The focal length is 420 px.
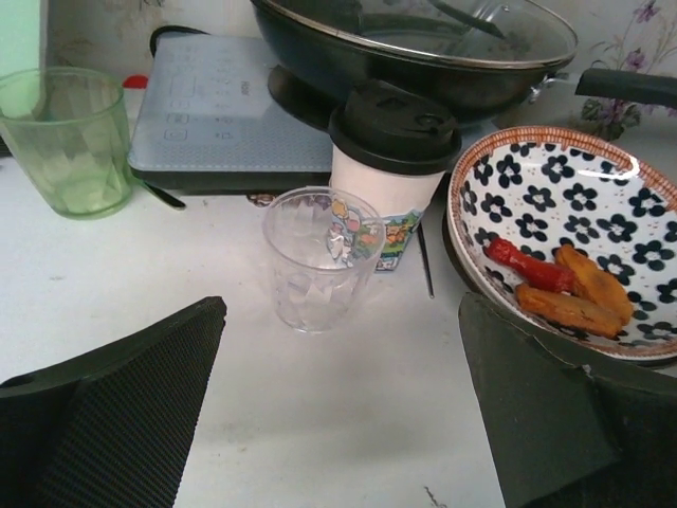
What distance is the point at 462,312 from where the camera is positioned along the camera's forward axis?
0.482 feet

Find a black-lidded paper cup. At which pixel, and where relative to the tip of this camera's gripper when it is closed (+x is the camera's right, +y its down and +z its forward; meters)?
(394, 159), offset (0.036, -0.075, 0.095)

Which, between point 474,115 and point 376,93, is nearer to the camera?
point 376,93

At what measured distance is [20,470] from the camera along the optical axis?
6.1 centimetres

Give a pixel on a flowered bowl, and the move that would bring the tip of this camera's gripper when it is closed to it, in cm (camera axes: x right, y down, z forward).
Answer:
(571, 202), offset (20.1, -6.4, 20.1)

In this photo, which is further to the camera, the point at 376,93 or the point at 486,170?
the point at 486,170

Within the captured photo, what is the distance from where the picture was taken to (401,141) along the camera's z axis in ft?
0.80

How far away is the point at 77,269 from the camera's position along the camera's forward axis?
0.29 m

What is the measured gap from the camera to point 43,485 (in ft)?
0.22

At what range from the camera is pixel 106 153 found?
29.1 centimetres

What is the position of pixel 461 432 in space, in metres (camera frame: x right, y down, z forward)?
(0.072, 0.105, 0.248)

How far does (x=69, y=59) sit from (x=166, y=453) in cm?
54.5

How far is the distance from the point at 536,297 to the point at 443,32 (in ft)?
0.89

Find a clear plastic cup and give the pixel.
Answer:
(323, 259)

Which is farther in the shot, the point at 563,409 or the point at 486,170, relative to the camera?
the point at 486,170

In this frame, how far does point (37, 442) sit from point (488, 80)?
324mm

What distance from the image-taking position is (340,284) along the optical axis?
232 mm

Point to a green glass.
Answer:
(67, 139)

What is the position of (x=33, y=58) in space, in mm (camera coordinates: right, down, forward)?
(-227, -146, 303)

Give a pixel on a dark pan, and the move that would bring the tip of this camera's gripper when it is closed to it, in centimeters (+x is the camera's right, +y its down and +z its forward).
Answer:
(465, 88), offset (9.8, -14.3, 15.8)

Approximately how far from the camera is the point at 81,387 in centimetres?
7.2

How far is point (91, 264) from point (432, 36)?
1.165ft
